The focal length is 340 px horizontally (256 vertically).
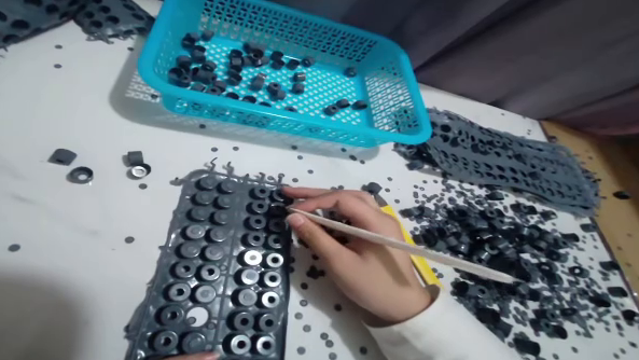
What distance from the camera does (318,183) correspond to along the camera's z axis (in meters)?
0.329

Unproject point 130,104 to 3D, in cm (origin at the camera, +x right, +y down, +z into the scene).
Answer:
(-17.1, -9.1, 27.3)

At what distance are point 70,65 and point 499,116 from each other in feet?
1.914

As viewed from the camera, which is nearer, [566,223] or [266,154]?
[266,154]

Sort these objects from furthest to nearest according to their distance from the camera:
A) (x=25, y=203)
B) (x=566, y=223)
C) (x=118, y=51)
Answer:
1. (x=566, y=223)
2. (x=118, y=51)
3. (x=25, y=203)

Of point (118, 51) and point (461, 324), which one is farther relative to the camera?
point (118, 51)

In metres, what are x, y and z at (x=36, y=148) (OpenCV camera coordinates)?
(-0.212, -0.031, 0.220)

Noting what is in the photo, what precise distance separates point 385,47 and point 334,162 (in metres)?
0.213

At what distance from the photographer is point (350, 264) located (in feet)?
0.768

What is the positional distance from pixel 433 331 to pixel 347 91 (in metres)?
0.332

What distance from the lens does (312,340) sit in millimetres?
259

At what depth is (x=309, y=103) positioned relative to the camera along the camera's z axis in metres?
0.380

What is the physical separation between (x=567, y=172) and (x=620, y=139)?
0.784ft

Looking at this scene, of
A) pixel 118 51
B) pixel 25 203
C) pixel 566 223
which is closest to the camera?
pixel 25 203

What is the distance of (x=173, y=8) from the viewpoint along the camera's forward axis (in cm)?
27.2

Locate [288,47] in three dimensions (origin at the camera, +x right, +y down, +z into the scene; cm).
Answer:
(-3.9, -21.8, 39.1)

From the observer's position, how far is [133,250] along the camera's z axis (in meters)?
0.226

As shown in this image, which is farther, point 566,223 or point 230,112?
point 566,223

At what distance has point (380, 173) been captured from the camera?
1.240 ft

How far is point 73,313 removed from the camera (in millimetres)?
193

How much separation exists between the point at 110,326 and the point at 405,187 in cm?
30.7

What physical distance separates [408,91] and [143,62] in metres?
0.277

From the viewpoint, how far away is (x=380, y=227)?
242mm
